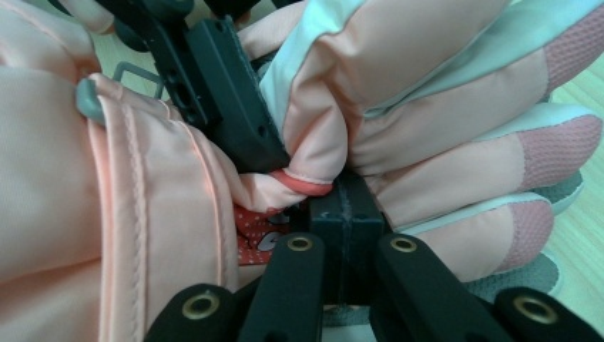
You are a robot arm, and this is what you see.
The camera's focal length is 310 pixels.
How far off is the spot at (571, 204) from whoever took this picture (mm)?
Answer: 129 millimeters
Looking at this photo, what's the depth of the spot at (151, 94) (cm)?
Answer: 16.2 centimeters
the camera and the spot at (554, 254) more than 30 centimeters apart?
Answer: no
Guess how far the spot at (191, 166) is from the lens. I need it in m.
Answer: 0.089 meters
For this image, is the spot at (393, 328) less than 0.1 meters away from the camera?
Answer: yes
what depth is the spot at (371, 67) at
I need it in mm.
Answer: 82 millimeters
